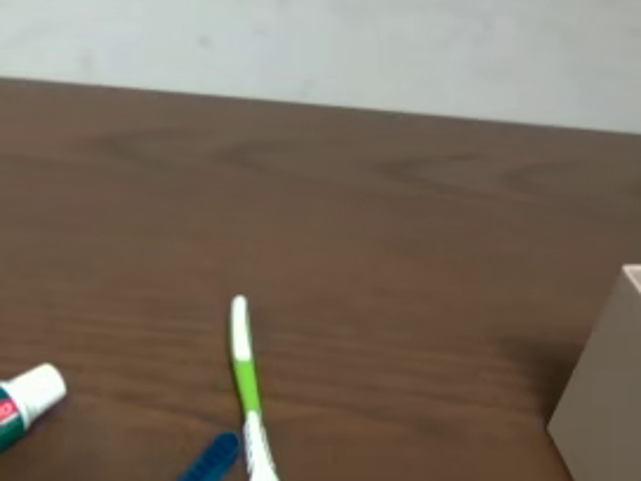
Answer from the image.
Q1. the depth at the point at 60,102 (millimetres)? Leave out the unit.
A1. 556

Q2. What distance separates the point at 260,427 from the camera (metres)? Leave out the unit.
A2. 0.321

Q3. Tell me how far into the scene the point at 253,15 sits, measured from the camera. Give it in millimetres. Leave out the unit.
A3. 579

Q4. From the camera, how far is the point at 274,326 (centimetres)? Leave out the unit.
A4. 38.7

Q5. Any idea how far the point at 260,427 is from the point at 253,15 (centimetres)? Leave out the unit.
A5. 36.0

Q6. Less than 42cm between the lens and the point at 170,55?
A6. No

